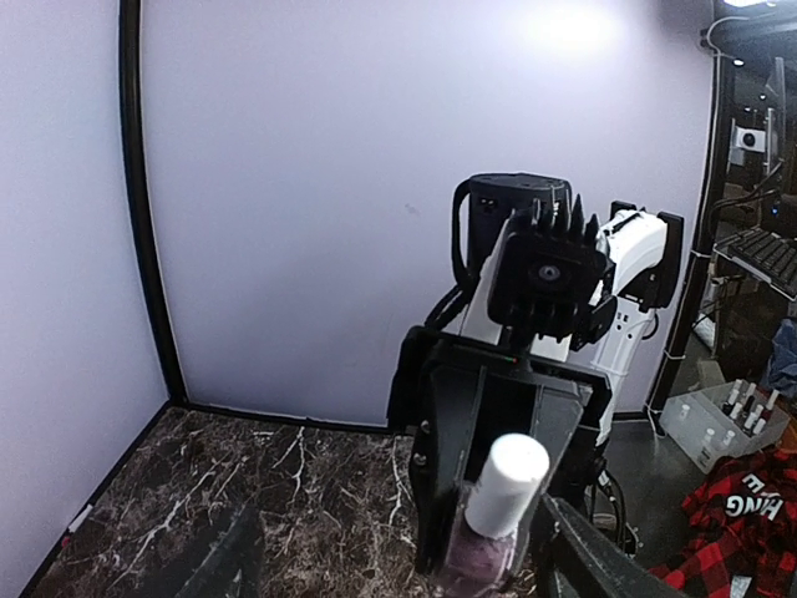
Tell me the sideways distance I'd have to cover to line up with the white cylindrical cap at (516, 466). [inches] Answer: 1.2in to the right.
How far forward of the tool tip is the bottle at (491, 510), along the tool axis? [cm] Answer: 1.0cm.
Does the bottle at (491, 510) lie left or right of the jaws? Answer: Right.
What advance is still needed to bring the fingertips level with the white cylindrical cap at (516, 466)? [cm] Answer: 1.1cm.
